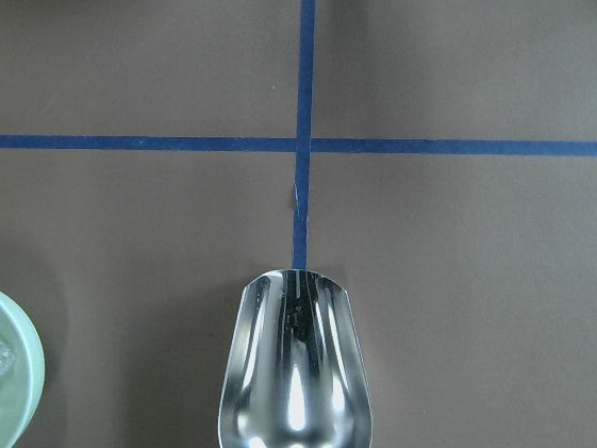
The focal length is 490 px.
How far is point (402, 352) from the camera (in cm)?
34.7
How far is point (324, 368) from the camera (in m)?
0.330
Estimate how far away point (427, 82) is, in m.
0.349
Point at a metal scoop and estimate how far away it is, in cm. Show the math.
Location: (295, 416)
Edges: (224, 384), (366, 384)
Span in the image = 366 - 224 = 142 px
Real span ≈ 9.6 cm
Distance = focal length × real span / span in the image = 490 × 9.6 / 142 = 33.1 cm
